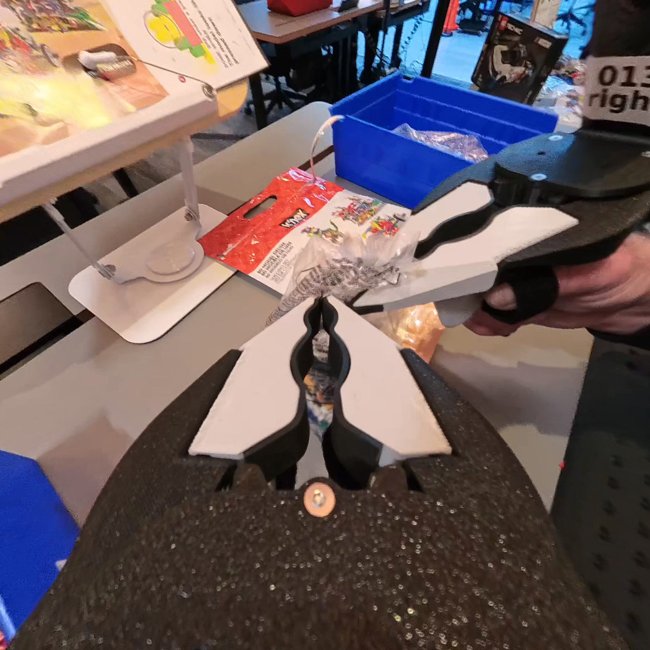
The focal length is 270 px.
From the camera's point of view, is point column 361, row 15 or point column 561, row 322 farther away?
point column 361, row 15
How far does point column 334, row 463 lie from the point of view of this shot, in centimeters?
25.0
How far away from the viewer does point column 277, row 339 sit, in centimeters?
10.0
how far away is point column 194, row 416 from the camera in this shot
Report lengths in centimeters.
7.2
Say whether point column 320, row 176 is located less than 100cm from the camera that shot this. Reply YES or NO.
YES.
